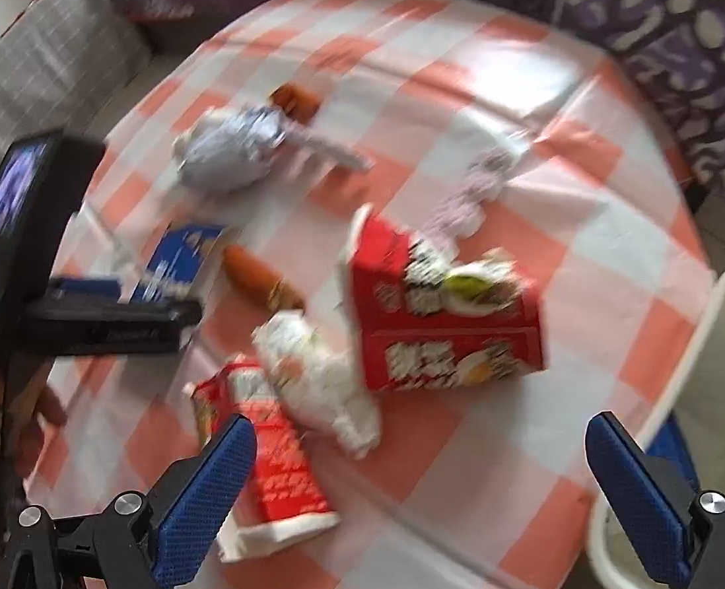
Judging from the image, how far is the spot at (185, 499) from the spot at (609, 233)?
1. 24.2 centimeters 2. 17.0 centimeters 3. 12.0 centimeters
1. 24.2 centimeters
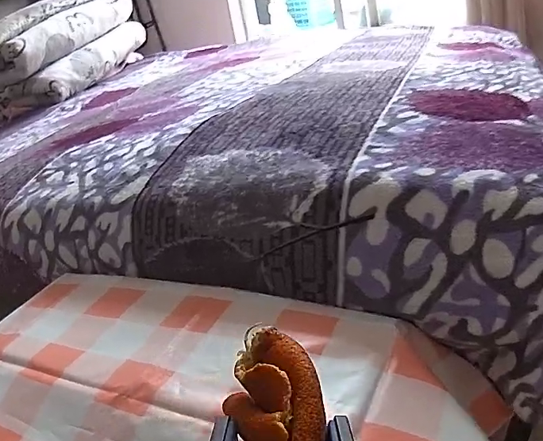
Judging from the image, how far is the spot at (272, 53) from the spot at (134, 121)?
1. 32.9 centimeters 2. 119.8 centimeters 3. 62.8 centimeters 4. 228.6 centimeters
3. 62.8 centimeters
